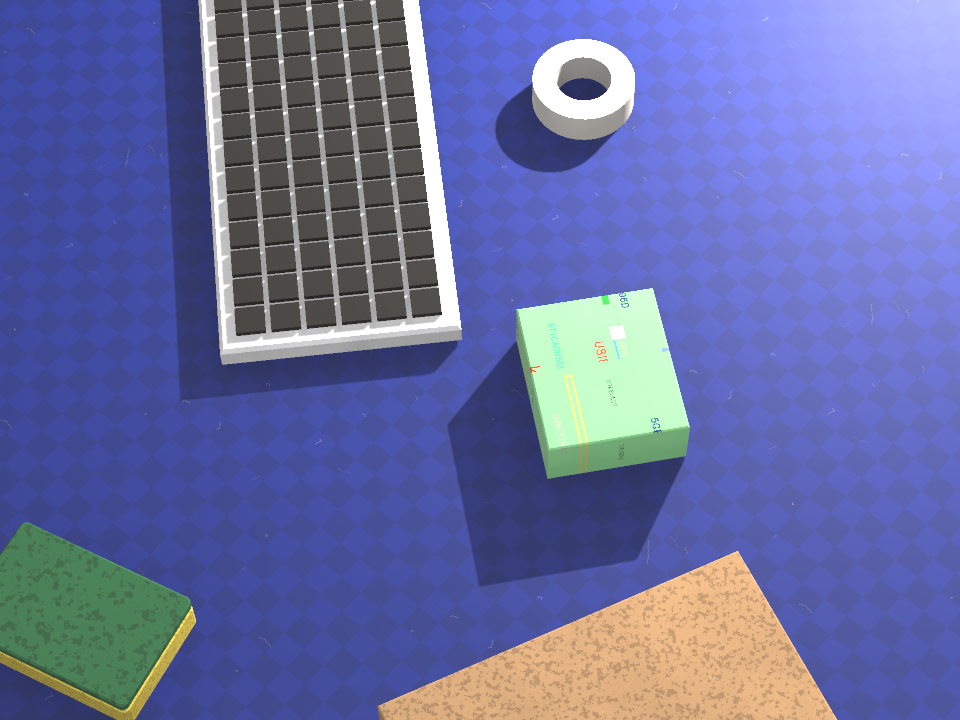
Question: How wide does the hand have to open to take the roll of tape at (580, 112)?
Answer: Roughly 6 cm

Question: Does the box at (601, 383) surpass 3.5 cm in width? True or false?
Answer: True

Question: Measure how far the box at (601, 383) and the roll of tape at (580, 112) are from each other.
Answer: Roughly 19 cm

